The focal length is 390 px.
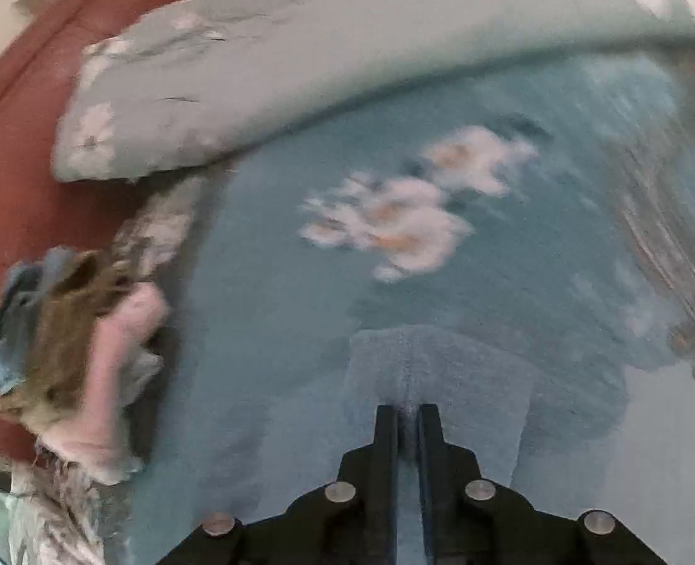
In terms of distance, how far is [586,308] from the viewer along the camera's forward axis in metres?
0.198

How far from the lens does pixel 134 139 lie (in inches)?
23.88

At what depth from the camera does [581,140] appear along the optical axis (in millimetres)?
248

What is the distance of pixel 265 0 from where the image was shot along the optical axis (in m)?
0.686

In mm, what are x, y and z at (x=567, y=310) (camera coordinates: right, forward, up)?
(131, 205, -15)

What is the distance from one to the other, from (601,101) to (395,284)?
24.0cm

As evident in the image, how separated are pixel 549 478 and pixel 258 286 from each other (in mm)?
319

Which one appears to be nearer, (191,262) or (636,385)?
(636,385)

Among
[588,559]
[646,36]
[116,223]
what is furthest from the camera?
[116,223]

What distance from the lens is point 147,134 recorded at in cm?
60.6

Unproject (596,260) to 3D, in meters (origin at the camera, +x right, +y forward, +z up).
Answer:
(0.154, 0.206, 0.016)

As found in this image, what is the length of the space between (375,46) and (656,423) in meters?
0.444

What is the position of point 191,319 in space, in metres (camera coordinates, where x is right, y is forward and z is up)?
(-0.192, 0.445, -0.042)

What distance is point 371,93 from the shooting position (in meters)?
0.423

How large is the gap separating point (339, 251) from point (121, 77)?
688 millimetres

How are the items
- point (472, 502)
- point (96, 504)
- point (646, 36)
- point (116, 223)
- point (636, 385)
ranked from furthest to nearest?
point (116, 223) → point (96, 504) → point (646, 36) → point (636, 385) → point (472, 502)

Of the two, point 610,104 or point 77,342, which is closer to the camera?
point 610,104

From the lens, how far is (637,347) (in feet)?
0.552

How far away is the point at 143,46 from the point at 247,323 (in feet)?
2.335

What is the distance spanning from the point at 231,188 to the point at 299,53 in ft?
0.736

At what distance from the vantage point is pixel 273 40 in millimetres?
594

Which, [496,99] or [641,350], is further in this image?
[496,99]

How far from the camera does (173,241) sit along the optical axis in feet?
1.910
